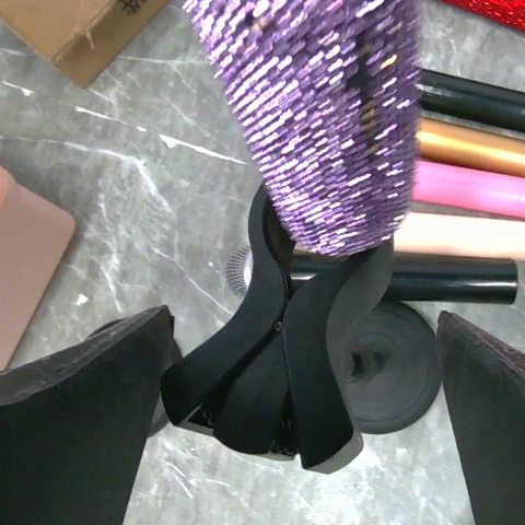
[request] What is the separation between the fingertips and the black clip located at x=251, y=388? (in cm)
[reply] ~3.3 cm
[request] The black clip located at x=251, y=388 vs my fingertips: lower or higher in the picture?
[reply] lower
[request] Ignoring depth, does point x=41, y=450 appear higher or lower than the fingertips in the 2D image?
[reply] lower
